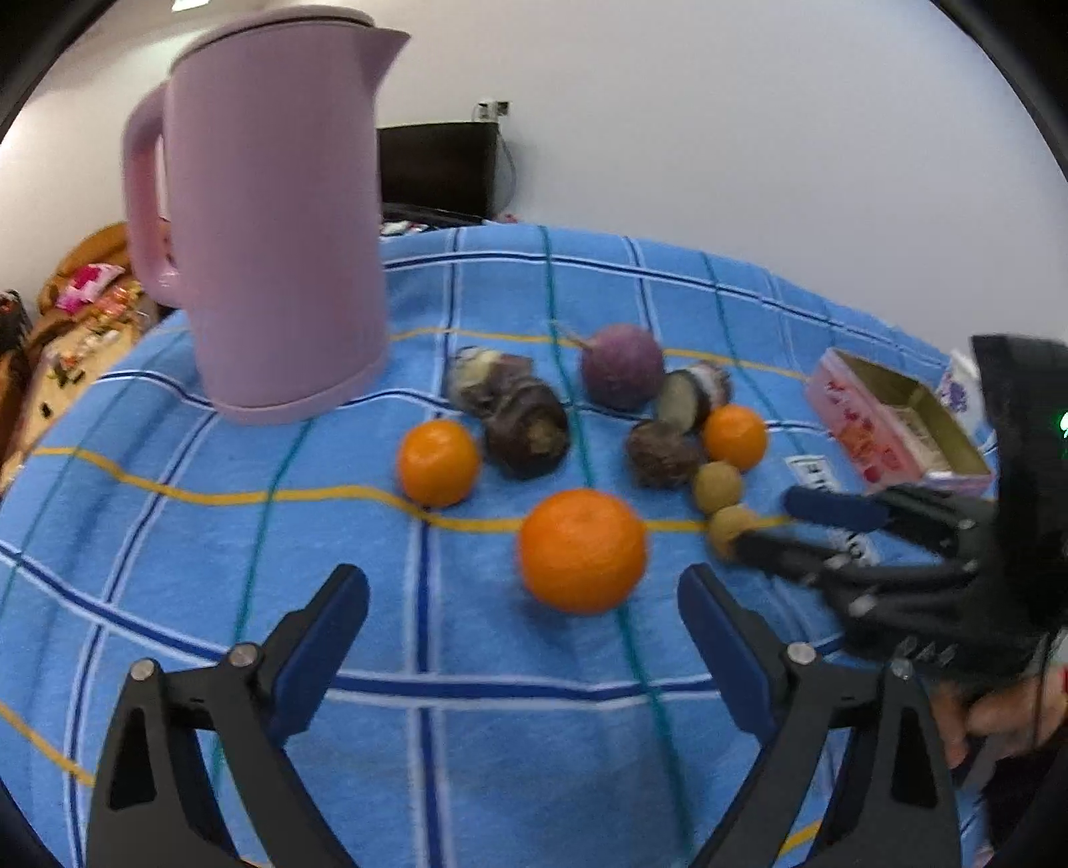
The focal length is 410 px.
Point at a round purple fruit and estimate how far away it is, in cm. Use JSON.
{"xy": [621, 364], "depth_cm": 21.1}
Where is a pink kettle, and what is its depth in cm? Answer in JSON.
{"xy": [281, 221], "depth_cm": 14.4}
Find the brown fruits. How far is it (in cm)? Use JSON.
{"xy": [717, 487], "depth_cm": 17.8}
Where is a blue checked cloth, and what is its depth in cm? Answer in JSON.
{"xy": [468, 748], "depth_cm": 10.0}
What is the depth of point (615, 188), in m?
1.241
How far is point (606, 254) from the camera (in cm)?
31.6
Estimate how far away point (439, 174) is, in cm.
148.0
